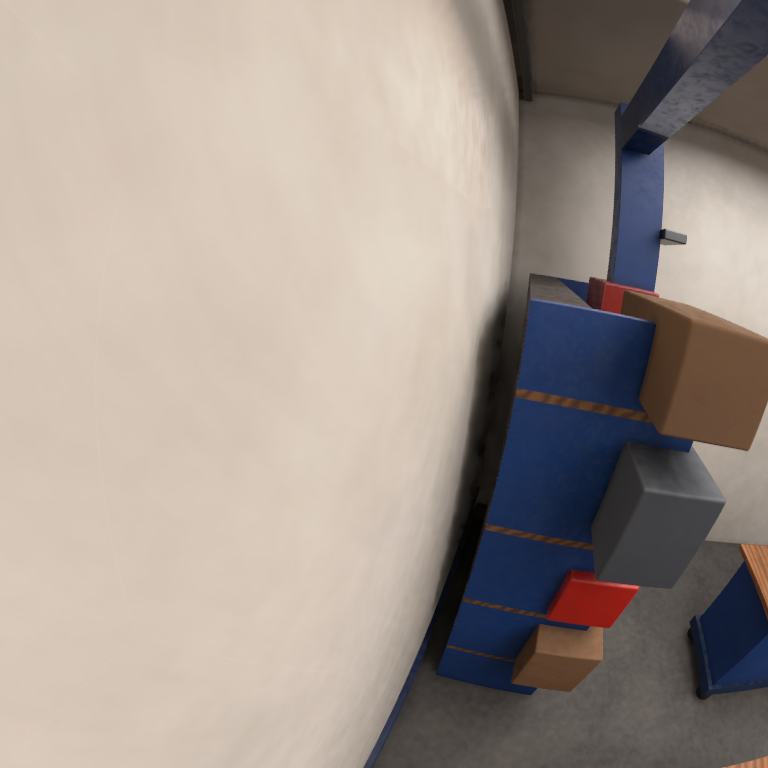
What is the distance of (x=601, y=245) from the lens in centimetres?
201.6

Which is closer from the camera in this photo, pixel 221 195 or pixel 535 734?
pixel 221 195

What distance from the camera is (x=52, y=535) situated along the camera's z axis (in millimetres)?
77

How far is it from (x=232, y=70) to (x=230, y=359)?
0.129m

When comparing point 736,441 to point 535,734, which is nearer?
point 736,441

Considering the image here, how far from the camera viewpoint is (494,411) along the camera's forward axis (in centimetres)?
270.5

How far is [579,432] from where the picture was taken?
2.957ft

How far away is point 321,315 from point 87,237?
14.9 cm

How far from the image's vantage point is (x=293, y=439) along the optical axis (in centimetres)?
21.4

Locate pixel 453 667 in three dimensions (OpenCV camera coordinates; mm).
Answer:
(360, 1467, 1487)

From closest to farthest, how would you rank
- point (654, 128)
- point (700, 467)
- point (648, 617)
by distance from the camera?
point (700, 467) < point (654, 128) < point (648, 617)

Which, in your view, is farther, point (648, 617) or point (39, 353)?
point (648, 617)

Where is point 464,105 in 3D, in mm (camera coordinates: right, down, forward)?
(131, -453, 470)

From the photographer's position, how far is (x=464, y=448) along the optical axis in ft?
3.947

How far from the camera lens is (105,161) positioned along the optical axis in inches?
2.95

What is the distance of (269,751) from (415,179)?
23.47 inches

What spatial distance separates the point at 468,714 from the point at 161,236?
2199 millimetres

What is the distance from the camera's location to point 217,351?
0.144m

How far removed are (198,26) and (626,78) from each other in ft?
7.979

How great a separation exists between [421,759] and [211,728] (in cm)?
184.5

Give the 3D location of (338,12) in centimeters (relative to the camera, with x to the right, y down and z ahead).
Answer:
(-2.9, -23.3, 14.5)

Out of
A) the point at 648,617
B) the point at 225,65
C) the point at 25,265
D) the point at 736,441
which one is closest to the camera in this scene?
the point at 25,265

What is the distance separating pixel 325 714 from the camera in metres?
0.361
